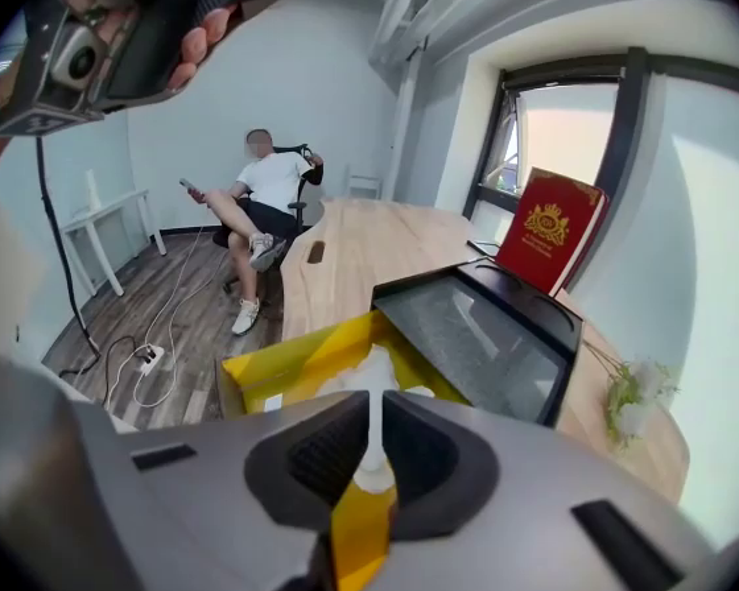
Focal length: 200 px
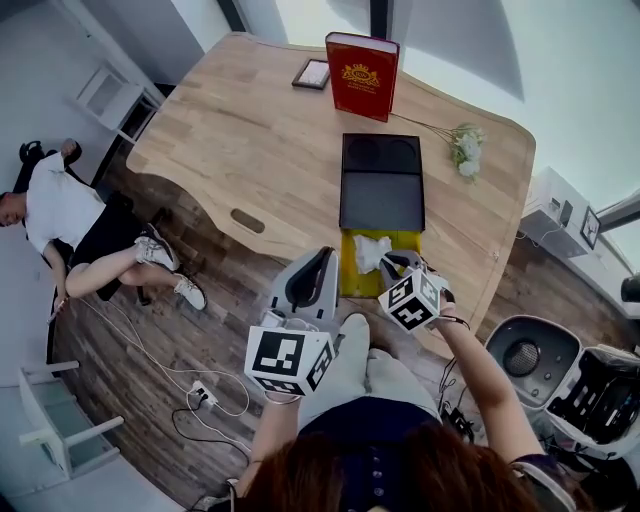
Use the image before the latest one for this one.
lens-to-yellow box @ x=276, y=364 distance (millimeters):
178
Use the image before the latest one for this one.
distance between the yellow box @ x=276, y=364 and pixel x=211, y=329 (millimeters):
1234
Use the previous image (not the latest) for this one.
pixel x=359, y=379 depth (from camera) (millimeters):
194
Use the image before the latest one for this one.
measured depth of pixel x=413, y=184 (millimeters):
1673
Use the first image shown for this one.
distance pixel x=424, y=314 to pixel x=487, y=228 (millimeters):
1352
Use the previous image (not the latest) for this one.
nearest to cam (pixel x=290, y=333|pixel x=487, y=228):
pixel x=290, y=333
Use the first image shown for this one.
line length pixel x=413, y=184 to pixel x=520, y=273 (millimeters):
1633
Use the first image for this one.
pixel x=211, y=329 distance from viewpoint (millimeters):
1035
